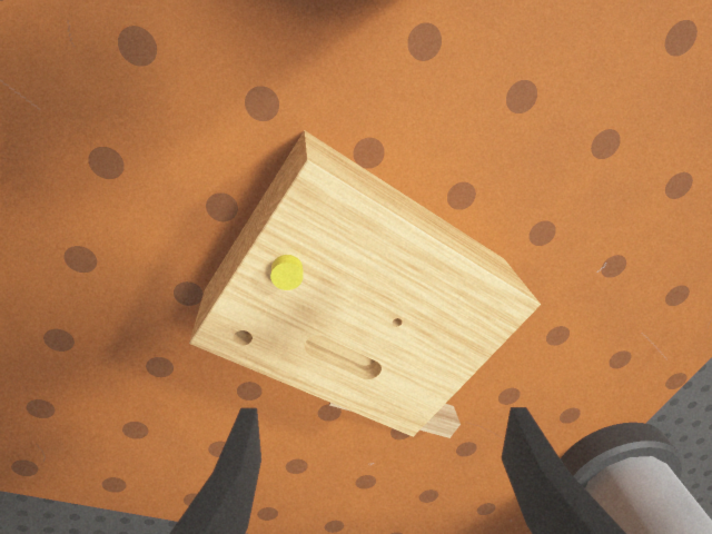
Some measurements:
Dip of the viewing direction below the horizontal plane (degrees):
60
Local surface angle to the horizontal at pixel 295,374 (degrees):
0
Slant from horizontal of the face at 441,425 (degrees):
1
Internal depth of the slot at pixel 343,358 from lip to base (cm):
1
